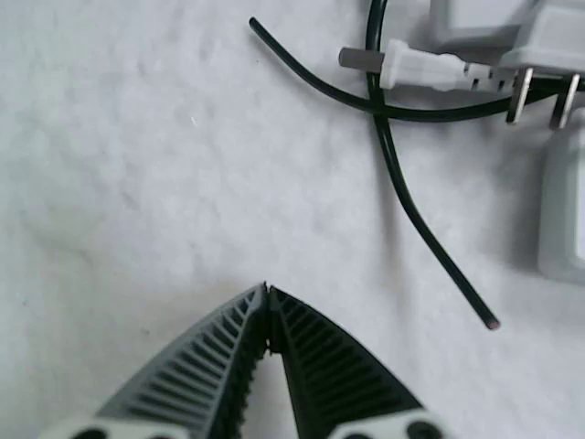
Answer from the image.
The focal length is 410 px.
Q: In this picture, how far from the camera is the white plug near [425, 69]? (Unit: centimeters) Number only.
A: 12.6
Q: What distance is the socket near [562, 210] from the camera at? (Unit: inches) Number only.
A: 4.8
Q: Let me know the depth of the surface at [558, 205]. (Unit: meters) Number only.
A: 0.124
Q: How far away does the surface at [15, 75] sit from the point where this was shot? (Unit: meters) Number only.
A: 0.174
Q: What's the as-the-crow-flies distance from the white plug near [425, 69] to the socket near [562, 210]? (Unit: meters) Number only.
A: 0.058
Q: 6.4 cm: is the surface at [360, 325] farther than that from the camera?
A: Yes
